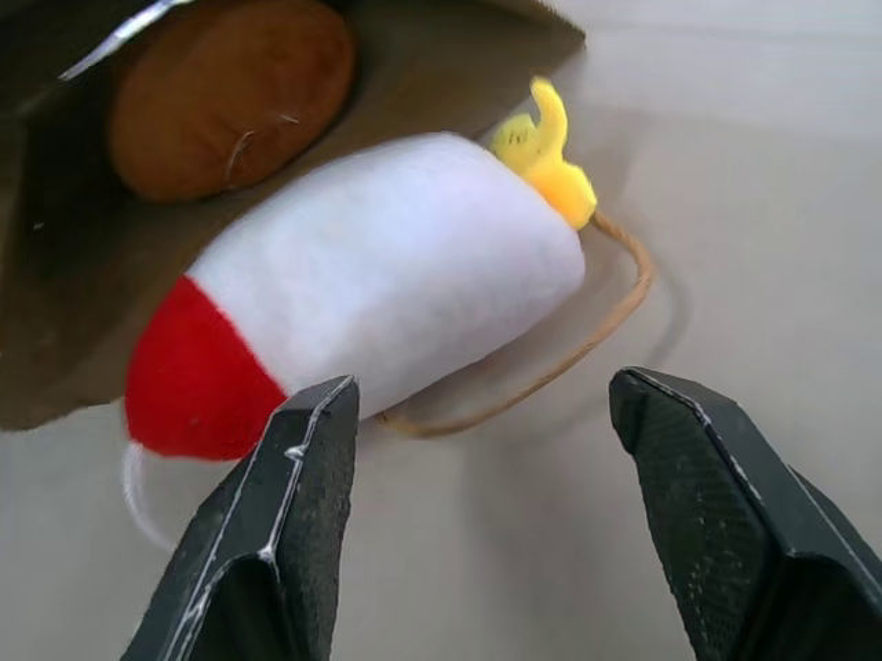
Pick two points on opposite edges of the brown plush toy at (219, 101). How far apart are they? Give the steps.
Real size ≈ 7.7 cm
Endpoints: (113, 101), (345, 101)
Size in the image = 345 - 113 = 232 px
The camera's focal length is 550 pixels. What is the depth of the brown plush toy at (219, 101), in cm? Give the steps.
Depth = focal length · real size / size in the image = 550 · 7.7 / 232 = 18.3 cm
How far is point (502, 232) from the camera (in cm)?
12.4
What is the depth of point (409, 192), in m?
0.13
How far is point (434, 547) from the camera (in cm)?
11.9
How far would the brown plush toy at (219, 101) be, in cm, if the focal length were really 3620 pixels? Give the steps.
Depth = focal length · real size / size in the image = 3620 · 7.7 / 232 = 120.1 cm
